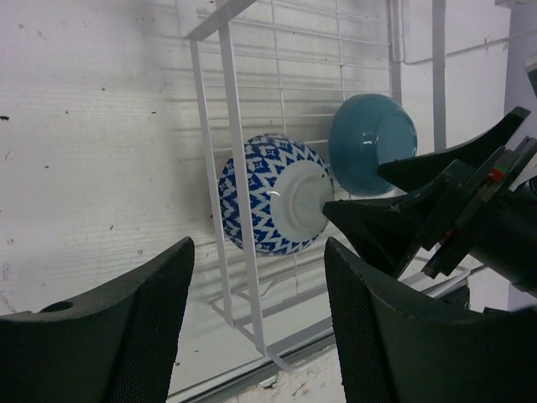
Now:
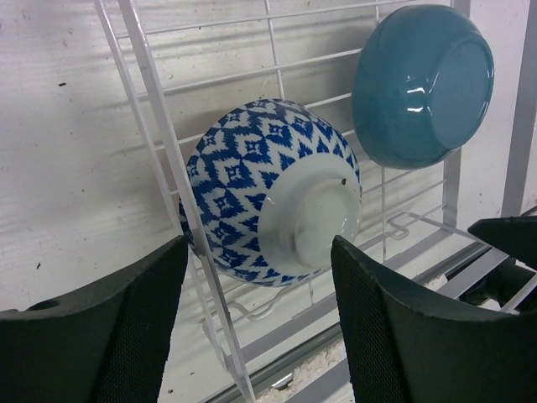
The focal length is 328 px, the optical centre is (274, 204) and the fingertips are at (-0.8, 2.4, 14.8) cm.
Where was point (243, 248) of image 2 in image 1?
[260, 211]
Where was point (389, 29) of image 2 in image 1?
[351, 104]
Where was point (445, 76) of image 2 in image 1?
[384, 134]
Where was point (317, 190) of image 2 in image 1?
[307, 178]
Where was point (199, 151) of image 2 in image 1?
[235, 155]
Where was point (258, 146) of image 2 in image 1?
[273, 151]
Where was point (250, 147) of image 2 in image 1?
[268, 151]
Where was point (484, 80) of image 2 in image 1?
[410, 137]
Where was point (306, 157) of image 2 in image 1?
[301, 161]
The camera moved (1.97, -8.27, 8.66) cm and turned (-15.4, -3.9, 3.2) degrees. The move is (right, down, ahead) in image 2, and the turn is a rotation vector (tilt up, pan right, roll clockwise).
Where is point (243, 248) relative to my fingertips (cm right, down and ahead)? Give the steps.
Same point in image 1: (260, 211)
Lens distortion: small
Without the rotation = (260, 211) rotated by (15.4, 3.9, -3.2) degrees = (280, 121)
Disparity in y = 121 - 248 = -127 px
Pixels from centre = 121 - 204 = -83 px
Depth = (focal length * move down - pixels from centre * move ahead) / disparity = (328 * (-8.27) - (-83) * 8.66) / (-127) = (-2712.56 - (-718.78)) / (-127) = -1993.78 / (-127) = 15.7 cm
Right of the camera = (x - centre x) * depth / focal length = (243 - 274) * 15.7 / 328 = -1.5 cm
Down from the camera = (y - centre y) * depth / focal length = (248 - 204) * 15.7 / 328 = 2.1 cm
From the fingertips = (right, down, depth) - fingertips = (-1.5, 2.1, 15.7) - (-0.8, 2.4, 14.8) = (-0.7, -0.3, 0.9) cm
Between the fingers? maybe
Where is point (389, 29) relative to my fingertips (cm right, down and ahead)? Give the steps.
Same point in image 1: (351, 104)
Lens distortion: small
Without the rotation = (351, 104) rotated by (15.4, 3.9, -3.2) degrees = (378, -13)
Disparity in y = -13 - 29 = -42 px
Pixels from centre = -13 - 204 = -217 px
Depth = (focal length * move down - pixels from centre * move ahead) / disparity = (328 * (-8.27) - (-217) * 8.66) / (-42) = (-2712.56 - (-1879.22)) / (-42) = -833.34 / (-42) = 19.8 cm
Right of the camera: about 7.1 cm
Down from the camera: about -10.7 cm
From the fingertips = (right, down, depth) - fingertips = (7.1, -10.7, 19.8) - (-0.8, 2.4, 14.8) = (7.9, -13.1, 5.0) cm
Between the fingers? no
